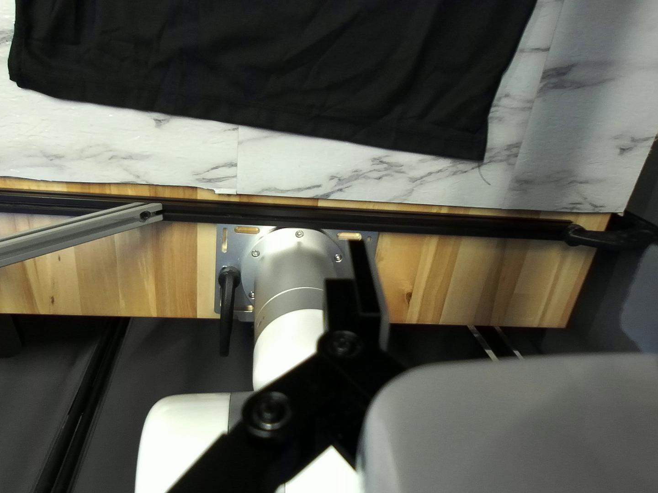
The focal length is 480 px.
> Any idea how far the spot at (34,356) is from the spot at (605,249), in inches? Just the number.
28
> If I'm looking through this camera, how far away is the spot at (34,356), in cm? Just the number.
57
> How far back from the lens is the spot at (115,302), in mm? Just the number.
565
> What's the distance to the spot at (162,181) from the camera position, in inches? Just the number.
20
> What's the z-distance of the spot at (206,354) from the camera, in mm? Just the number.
586
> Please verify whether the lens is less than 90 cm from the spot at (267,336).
Yes
